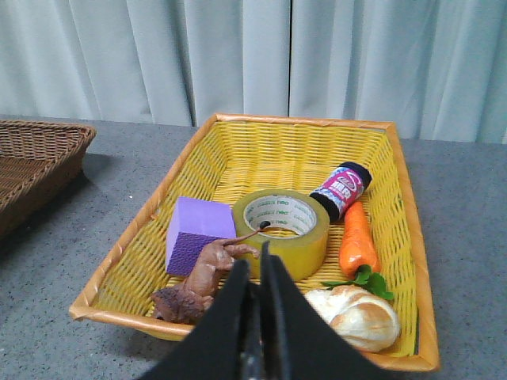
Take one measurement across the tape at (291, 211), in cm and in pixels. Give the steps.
True size: about 11.3 cm
Edge pixels: (246, 196), (325, 255)
Size in the image = sqrt((325 - 246)^2 + (255 - 196)^2) = 99 px
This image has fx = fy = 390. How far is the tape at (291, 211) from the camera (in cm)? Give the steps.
Depth = focal length * true size / size in the image = 390 * 11.3 / 99 = 44.5 cm
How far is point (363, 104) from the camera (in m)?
0.693
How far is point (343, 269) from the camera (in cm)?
40.2
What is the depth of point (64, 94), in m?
0.824
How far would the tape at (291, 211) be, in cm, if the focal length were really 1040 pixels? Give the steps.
Depth = focal length * true size / size in the image = 1040 * 11.3 / 99 = 118.7 cm
